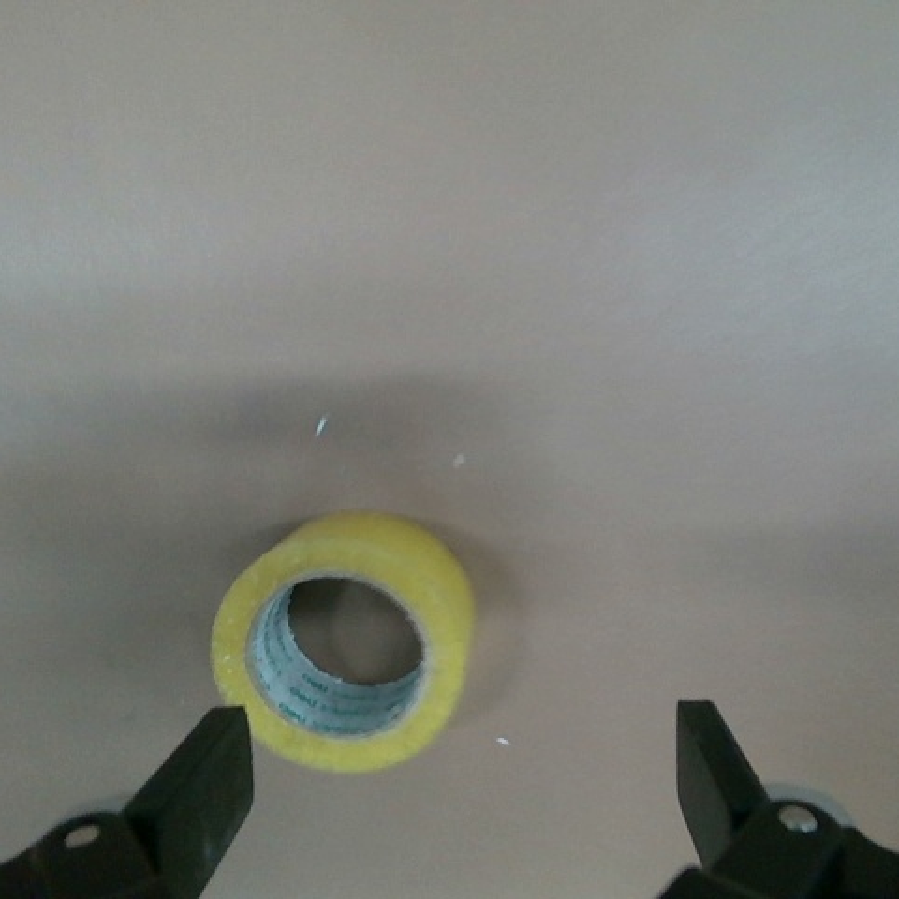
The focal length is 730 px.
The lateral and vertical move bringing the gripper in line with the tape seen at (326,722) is 0.072 m left and 0.082 m down.
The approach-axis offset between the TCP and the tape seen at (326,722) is 0.157 m.
